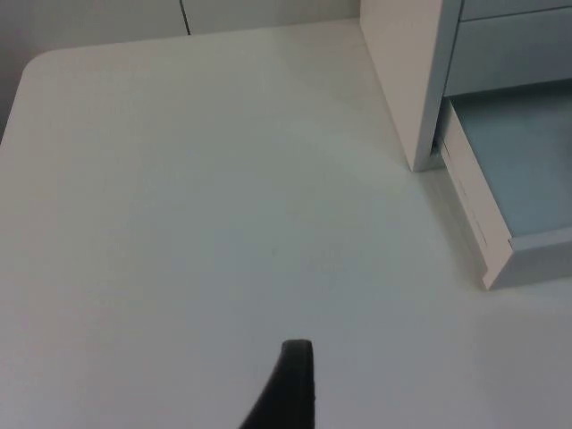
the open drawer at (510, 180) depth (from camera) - 54.1 cm
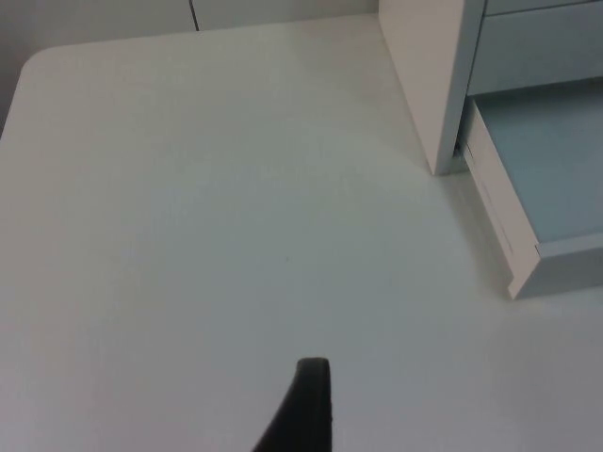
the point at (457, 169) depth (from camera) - 55.7 cm
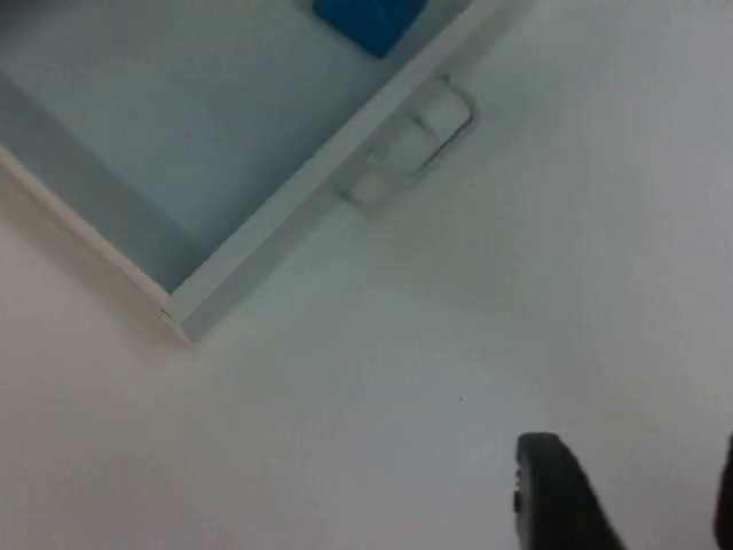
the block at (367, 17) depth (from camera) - 39.2 cm
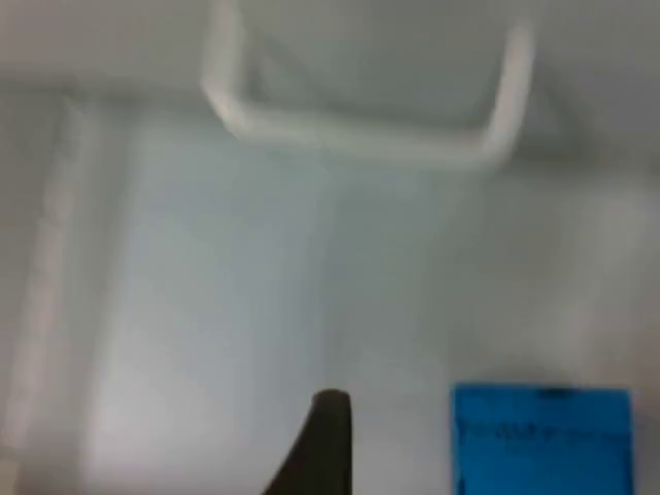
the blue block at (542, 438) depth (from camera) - 18.8 cm
